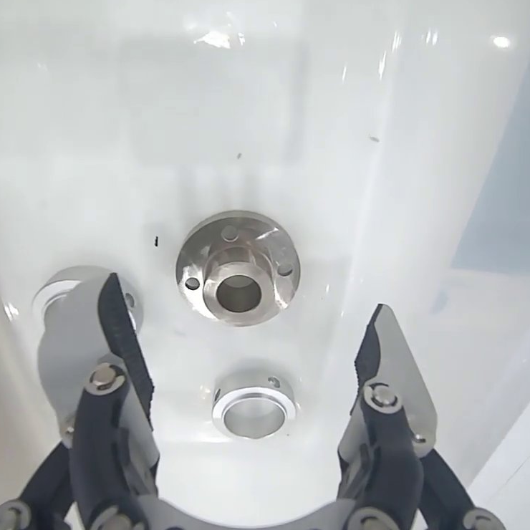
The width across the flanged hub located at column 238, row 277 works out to 0.054 meters.
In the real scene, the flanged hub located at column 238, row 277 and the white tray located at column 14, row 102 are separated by 0.108 meters, point to point.
